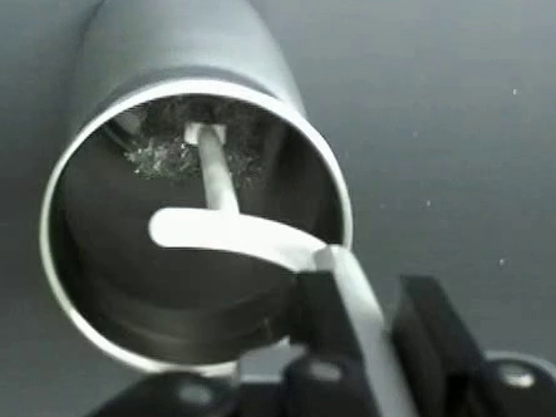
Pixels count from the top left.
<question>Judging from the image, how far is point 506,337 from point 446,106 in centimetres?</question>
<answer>14.4 cm</answer>
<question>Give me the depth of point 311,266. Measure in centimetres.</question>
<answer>18.4 cm</answer>
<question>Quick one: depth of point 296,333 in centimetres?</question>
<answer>15.6 cm</answer>
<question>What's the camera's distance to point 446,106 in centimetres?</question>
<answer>48.5 cm</answer>
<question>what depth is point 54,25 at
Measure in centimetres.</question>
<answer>44.6 cm</answer>
